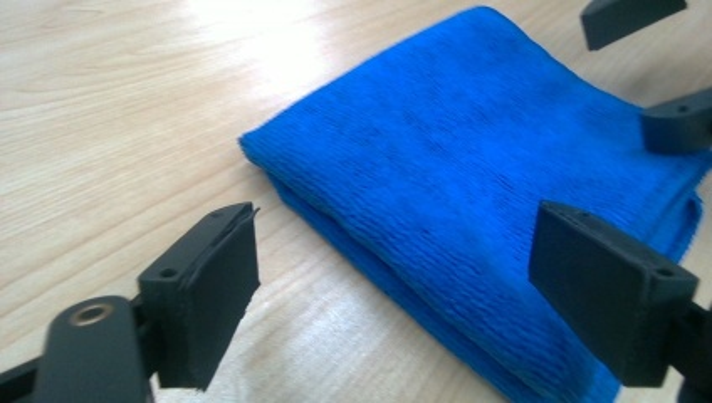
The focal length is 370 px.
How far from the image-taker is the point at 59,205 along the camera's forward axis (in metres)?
0.142

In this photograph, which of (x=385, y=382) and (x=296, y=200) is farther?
(x=296, y=200)

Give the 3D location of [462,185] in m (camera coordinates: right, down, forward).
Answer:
(0.041, -0.006, 0.141)

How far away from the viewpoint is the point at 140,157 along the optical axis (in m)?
0.158

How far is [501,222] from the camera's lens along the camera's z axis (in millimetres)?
134

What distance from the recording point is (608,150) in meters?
0.154

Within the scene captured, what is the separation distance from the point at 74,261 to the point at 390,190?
0.116 m

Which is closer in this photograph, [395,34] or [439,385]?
[439,385]

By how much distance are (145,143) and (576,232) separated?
0.169 m

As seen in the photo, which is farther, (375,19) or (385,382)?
(375,19)

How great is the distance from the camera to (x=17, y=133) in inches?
6.32

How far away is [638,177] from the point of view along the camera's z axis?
140mm

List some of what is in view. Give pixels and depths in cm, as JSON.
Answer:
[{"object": "cloth", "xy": [471, 192], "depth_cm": 14.0}]

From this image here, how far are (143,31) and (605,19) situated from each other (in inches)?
9.73

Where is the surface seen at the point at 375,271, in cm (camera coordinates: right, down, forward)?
(0.7, 2.4, 12.8)

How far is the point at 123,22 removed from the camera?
0.213 meters

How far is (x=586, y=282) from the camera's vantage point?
7.5cm

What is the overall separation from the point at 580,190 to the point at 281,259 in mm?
114
